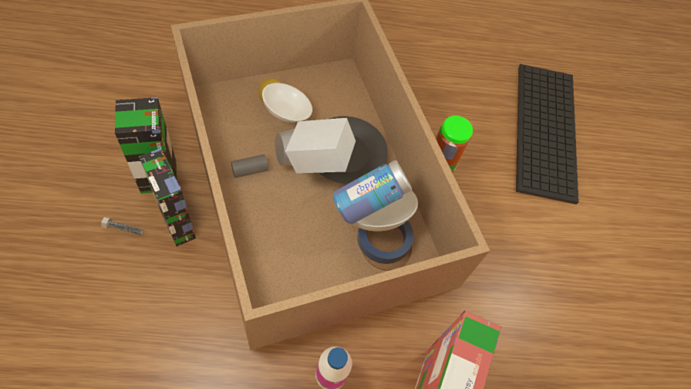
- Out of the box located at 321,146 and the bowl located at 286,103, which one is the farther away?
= bowl
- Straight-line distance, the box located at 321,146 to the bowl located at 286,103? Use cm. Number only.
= 26.2
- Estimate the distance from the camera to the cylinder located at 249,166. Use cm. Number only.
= 108.0
